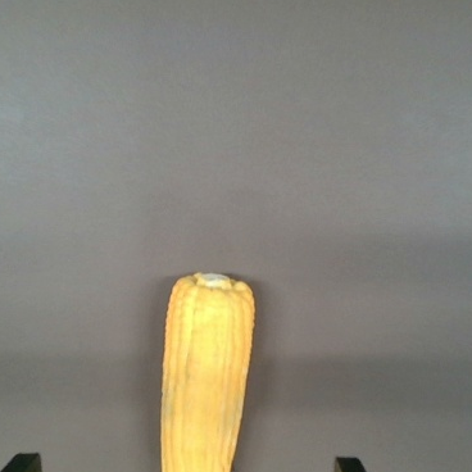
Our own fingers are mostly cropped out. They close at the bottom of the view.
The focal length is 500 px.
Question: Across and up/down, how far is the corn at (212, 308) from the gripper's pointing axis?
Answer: Right: 0.5 cm and up: 3.6 cm

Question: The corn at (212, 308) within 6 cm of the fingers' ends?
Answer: No

